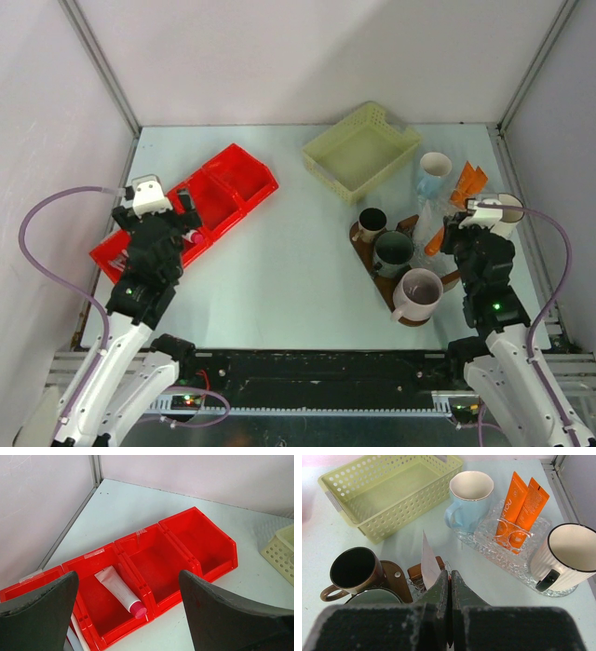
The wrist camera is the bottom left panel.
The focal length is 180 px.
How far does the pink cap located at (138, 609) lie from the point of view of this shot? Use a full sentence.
The estimated depth of the pink cap located at (138, 609) from the camera is 32.1 cm.
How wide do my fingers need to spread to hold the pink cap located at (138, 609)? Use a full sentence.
The pink cap located at (138, 609) measures 3.2 cm across.
